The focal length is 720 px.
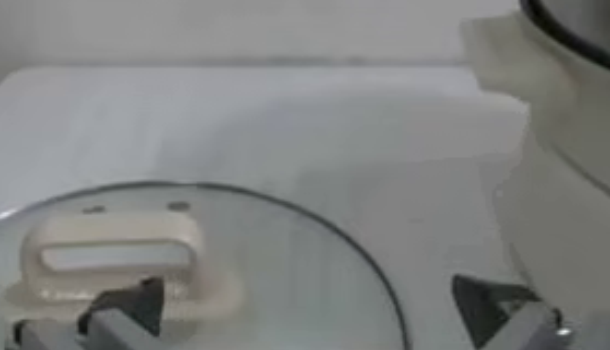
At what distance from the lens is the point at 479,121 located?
22.56 inches

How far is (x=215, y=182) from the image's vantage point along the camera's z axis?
491mm

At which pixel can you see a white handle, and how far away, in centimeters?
[97,265], 34.7 centimeters

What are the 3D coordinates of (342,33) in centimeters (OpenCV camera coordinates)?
(3.4, -13.0, 65.9)

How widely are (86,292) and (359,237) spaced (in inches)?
6.67

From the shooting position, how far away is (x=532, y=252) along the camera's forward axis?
0.390m

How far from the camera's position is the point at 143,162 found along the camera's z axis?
51.4cm

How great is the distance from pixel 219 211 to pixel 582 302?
0.216m

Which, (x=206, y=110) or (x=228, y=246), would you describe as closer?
(x=228, y=246)

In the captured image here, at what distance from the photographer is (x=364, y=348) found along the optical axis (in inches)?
14.20

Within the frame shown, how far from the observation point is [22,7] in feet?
2.111

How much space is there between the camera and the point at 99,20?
65.0 cm

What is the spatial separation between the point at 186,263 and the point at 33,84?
1.173ft

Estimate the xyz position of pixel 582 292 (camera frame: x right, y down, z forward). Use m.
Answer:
(0.130, 0.054, 0.347)

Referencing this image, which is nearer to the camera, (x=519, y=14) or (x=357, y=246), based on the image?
(x=519, y=14)

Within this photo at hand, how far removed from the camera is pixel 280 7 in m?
0.646

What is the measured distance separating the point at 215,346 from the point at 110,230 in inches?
3.13

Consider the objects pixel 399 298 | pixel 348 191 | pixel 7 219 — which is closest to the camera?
pixel 399 298
